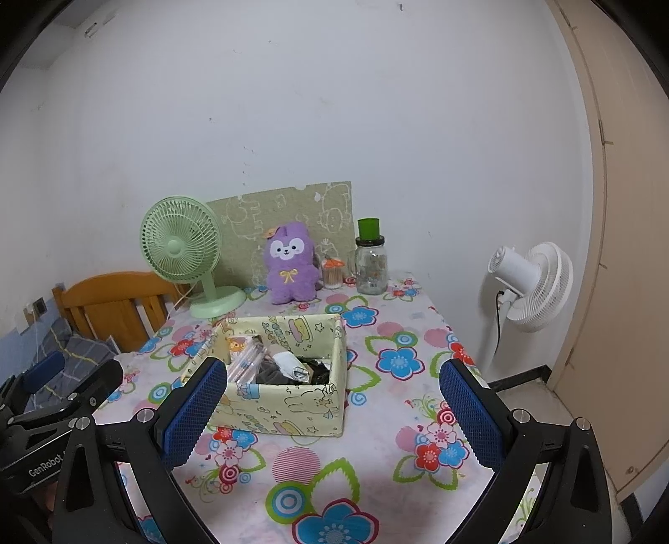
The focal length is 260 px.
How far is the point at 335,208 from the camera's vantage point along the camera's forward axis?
2.312 ft

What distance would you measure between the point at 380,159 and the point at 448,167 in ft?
0.699

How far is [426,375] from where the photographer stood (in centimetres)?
36.9

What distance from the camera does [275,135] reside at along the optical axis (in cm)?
61.5

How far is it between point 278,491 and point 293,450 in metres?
0.062

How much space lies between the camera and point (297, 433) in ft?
0.931

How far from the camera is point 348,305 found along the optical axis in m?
0.614

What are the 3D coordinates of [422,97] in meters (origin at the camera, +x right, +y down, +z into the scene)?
(0.264, -0.552, 0.566)

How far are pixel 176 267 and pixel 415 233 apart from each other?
2.158ft

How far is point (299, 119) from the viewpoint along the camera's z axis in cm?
59.9

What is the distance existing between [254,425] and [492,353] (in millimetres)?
830

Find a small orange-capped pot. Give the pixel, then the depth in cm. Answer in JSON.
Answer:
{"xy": [332, 272], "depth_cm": 68.7}

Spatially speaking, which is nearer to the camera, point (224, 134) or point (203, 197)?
point (224, 134)

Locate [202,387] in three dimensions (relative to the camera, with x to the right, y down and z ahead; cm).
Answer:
(-5.0, 3.9, 8.6)

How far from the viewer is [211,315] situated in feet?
2.049

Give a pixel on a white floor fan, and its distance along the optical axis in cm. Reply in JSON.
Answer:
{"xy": [527, 284], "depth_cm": 58.9}

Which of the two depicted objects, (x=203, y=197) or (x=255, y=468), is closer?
(x=255, y=468)

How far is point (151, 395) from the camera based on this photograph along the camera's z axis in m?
0.357

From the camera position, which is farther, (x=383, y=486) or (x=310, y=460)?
(x=310, y=460)
